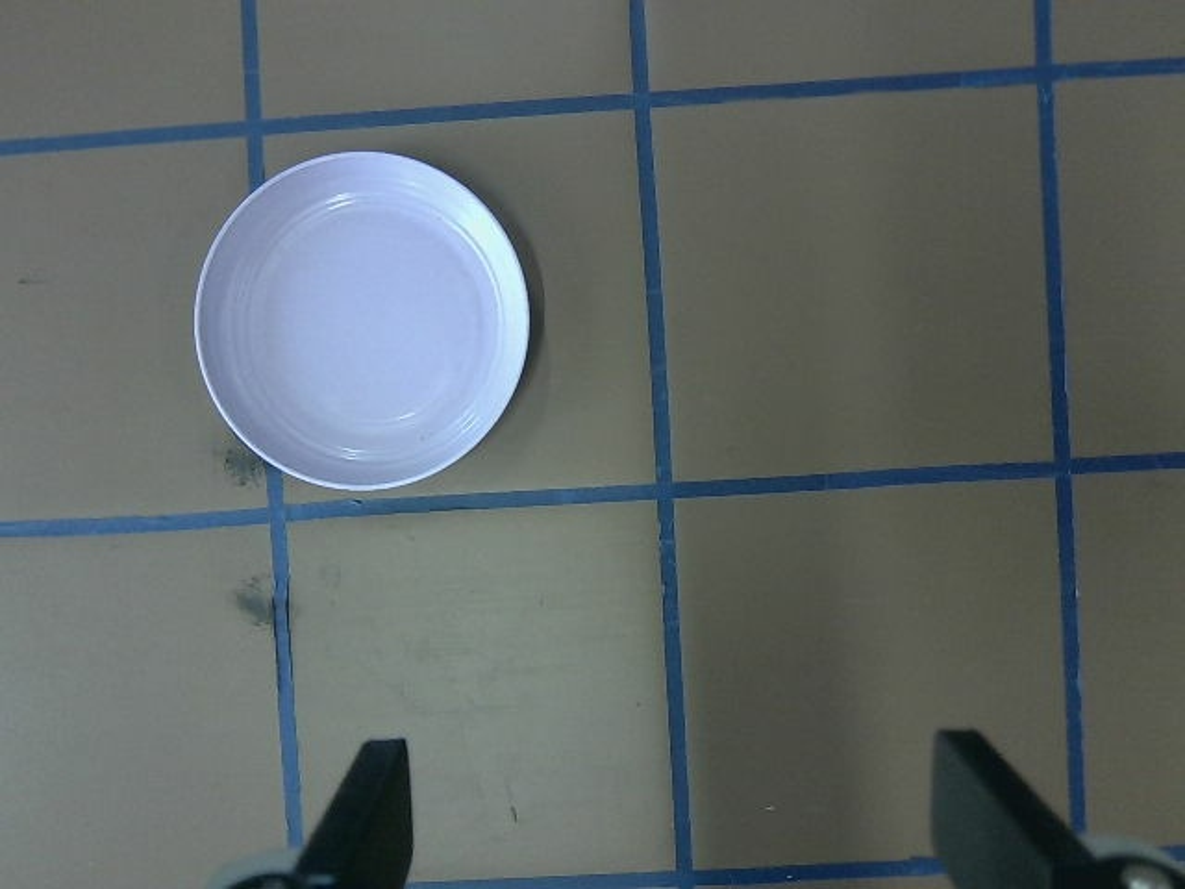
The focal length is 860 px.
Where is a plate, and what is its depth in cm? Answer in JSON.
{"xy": [363, 315], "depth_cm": 52.6}
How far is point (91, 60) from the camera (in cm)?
53.3
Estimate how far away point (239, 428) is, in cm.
50.6
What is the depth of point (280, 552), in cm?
53.1
